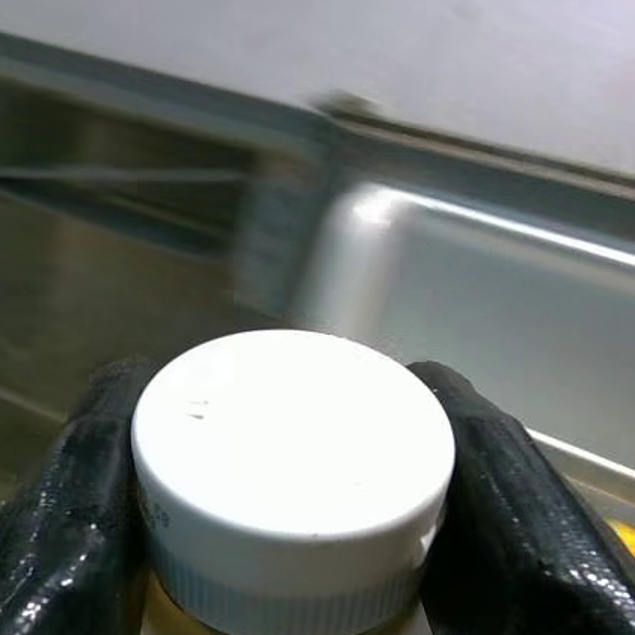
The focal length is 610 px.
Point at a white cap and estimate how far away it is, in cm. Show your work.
Location: (296, 453)
Endpoints: (141, 487), (445, 487)
Apparent size = 445 − 141 = 304 px
Actual size ≈ 3.2 cm
Distance = focal length × actual size / apparent size = 610 × 3.2 / 304 = 6.4 cm
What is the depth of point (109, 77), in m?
0.47
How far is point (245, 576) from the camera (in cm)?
6.2
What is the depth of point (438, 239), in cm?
32.6
